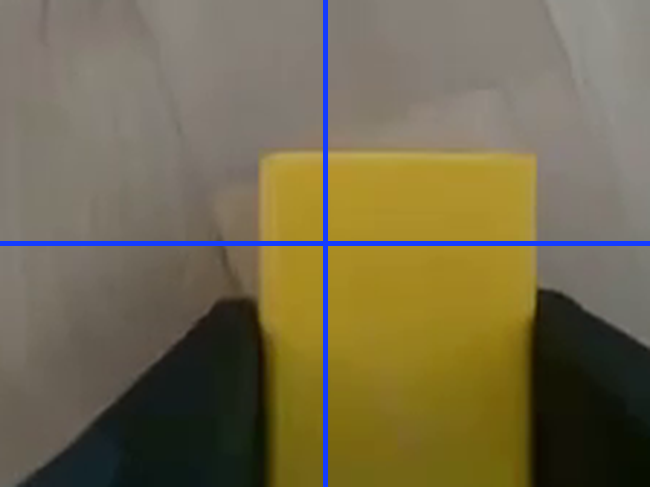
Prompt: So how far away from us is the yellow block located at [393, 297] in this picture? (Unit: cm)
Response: Looks like 9.4 centimeters.

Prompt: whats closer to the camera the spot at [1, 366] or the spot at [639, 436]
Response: The spot at [639, 436] is the nearer one.

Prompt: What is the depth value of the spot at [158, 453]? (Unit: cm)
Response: Roughly 6.9 centimeters.

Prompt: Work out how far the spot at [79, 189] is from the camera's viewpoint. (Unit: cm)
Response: I'd say 10.6 centimeters.

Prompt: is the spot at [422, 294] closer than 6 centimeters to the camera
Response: No

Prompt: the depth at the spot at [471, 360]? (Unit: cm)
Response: It's 9.5 centimeters away.

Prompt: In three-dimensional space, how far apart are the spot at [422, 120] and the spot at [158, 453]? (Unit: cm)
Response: Roughly 5.4 centimeters.

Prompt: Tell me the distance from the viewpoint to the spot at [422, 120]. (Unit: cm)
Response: 10.8 centimeters.

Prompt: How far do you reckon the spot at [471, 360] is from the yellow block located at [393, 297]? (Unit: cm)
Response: It comes to 1.0 centimeters.

